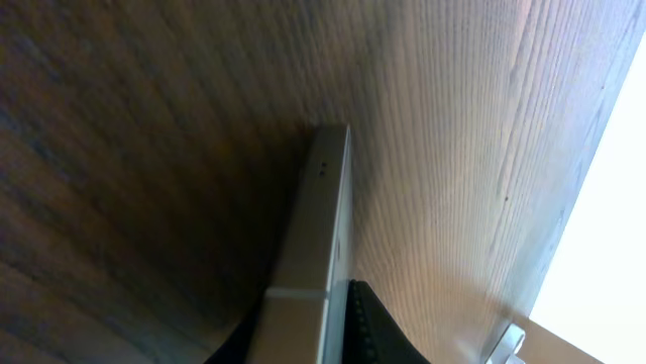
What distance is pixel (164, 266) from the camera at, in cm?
6.9
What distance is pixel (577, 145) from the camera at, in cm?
38.0
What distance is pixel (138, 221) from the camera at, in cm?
6.2
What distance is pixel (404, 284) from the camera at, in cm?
17.1
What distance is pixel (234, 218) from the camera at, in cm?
7.7
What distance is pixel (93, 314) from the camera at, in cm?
6.3
